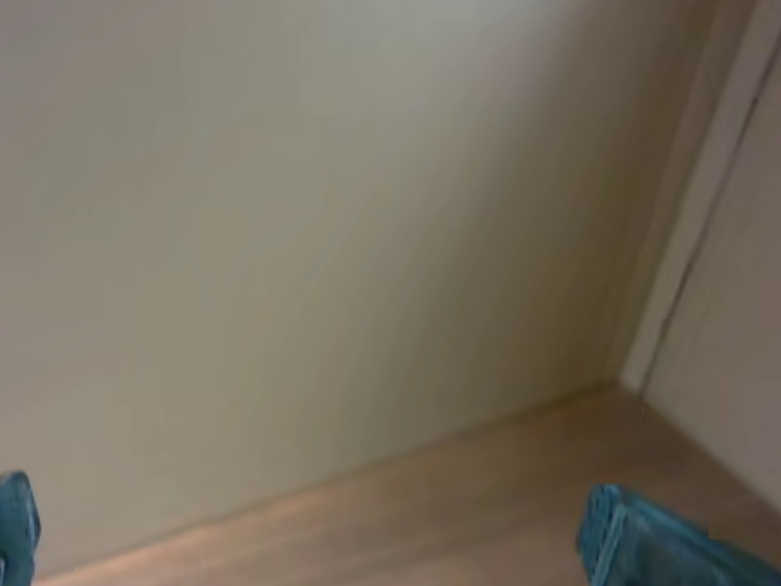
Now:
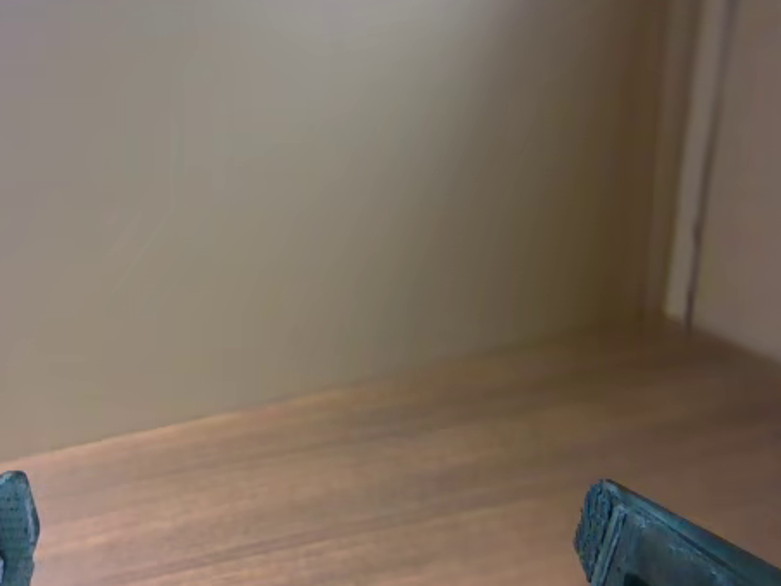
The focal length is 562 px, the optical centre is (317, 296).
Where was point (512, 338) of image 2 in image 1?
[481, 418]
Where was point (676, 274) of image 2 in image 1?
[636, 350]
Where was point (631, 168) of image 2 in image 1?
[615, 265]
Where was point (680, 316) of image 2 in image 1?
[634, 389]
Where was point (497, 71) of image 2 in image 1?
[501, 191]
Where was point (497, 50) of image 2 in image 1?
[504, 170]
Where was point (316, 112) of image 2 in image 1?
[302, 251]
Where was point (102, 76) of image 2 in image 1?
[40, 240]
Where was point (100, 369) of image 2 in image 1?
[63, 508]
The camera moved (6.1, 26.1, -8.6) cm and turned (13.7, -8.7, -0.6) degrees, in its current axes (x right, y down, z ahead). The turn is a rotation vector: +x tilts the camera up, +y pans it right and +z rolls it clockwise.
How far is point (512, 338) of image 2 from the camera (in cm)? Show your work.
In image 1: (481, 418)
Lens distortion: small
With the camera's turn undone = (481, 418) rotated by (-13.7, 8.7, 0.6) degrees = (597, 585)
Shift in y = 585 - 338 = 247 px
Pixels from centre = 585 - 296 = 289 px
Depth = (focal length × move down - pixels from centre × move ahead) / shift = (562 × 26.1 - 289 × (-8.6)) / 247 = (14668.2 - (-2485.4)) / 247 = 17153.6 / 247 = 69.4 cm
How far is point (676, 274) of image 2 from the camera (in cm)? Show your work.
In image 1: (636, 350)
Lens distortion: small
With the camera's turn undone = (636, 350) rotated by (-13.7, 8.7, 0.6) degrees = (783, 511)
Shift in y = 511 - 274 = 237 px
Pixels from centre = 511 - 296 = 215 px
Depth = (focal length × move down - pixels from centre × move ahead) / shift = (562 × 26.1 - 215 × (-8.6)) / 237 = (14668.2 - (-1849)) / 237 = 16517.2 / 237 = 69.7 cm
